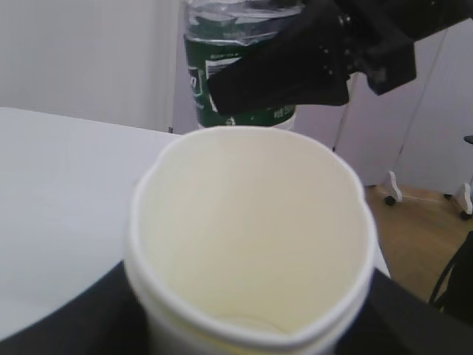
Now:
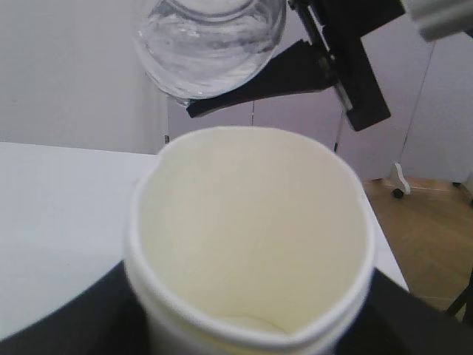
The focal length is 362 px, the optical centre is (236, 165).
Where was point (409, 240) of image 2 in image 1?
[397, 245]
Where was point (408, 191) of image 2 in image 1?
[400, 199]
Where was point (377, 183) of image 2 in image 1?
[371, 189]
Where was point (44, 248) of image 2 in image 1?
[68, 197]
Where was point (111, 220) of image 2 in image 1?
[127, 181]
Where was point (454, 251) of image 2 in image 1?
[439, 259]
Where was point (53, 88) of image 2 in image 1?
[72, 68]
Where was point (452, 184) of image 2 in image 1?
[443, 196]
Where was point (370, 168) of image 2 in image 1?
[366, 174]
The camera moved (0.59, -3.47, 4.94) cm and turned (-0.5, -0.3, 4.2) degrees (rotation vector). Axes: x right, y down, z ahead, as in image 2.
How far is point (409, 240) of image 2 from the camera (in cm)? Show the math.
Match in image 1: (397, 245)
Lens distortion: small
Without the rotation = (397, 245) rotated by (0.5, 0.3, -4.2) degrees = (404, 230)
Disparity in y = 230 − 240 = -10 px
Pixels from centre = 230 − 165 = 65 px
Depth = (focal length × move down − pixels from centre × move ahead) / disparity = (362 × (-3.47) − 65 × 4.94) / (-10) = (-1256.14 − 321.1) / (-10) = -1577.24 / (-10) = 157.7 cm
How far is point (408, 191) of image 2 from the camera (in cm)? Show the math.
Match in image 1: (400, 199)
Lens distortion: small
Without the rotation = (400, 199) rotated by (0.5, 0.3, -4.2) degrees = (404, 184)
Disparity in y = 184 − 191 = -7 px, too small to triangulate
Estimated depth ≈ 185.1 cm
